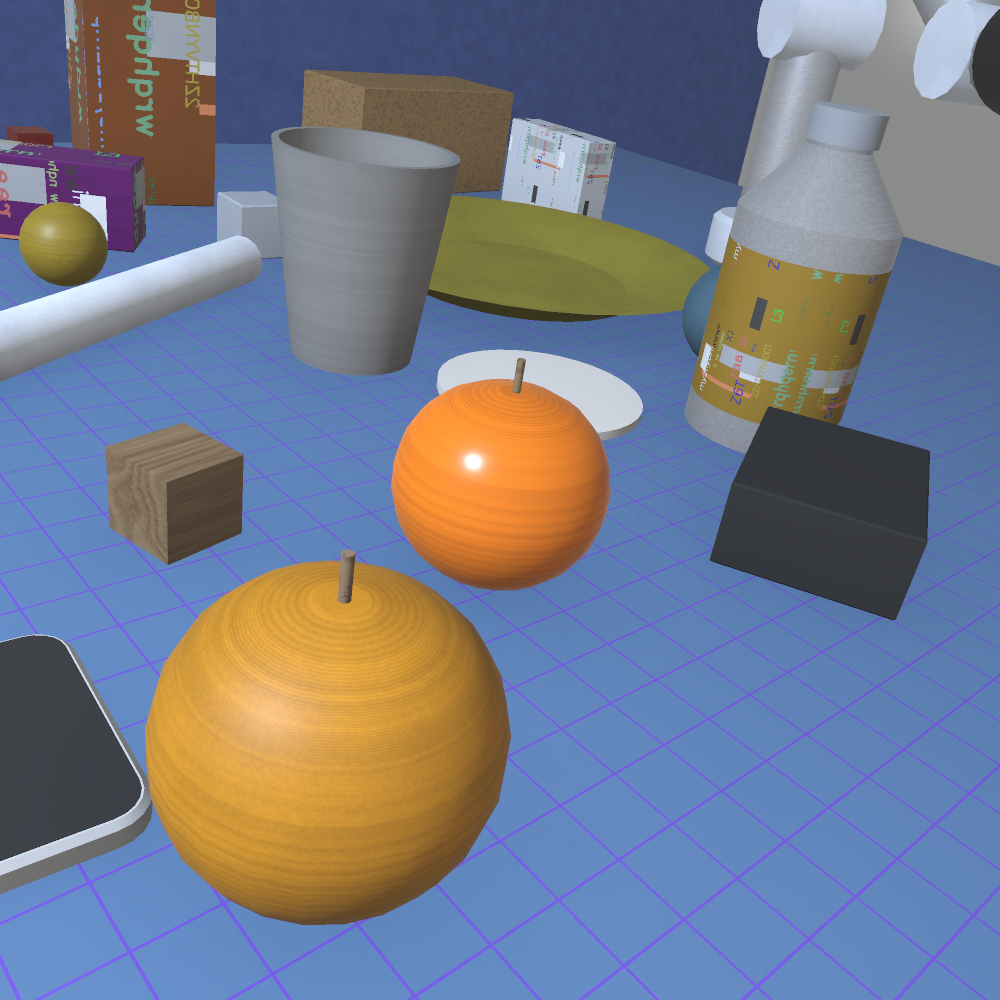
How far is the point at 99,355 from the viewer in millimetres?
424

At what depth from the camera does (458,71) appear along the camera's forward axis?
13.252ft

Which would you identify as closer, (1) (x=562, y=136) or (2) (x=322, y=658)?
(2) (x=322, y=658)

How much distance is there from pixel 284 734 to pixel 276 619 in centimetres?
2.2

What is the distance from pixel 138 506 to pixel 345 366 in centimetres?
16.4

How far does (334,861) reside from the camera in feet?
0.546

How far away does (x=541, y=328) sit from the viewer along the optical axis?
1.777ft

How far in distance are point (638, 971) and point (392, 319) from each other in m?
0.304

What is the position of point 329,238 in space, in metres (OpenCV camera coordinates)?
(-0.070, -0.108, 0.409)

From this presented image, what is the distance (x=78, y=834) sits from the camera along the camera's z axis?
19.8 cm

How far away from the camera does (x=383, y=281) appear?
422 mm

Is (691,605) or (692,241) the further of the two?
(692,241)

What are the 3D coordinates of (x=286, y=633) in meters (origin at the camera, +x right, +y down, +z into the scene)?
(-0.038, 0.023, 0.174)

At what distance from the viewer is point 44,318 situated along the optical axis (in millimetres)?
392

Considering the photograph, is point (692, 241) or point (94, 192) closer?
point (94, 192)

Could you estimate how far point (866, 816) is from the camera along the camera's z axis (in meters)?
0.247

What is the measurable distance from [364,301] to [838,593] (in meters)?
0.227
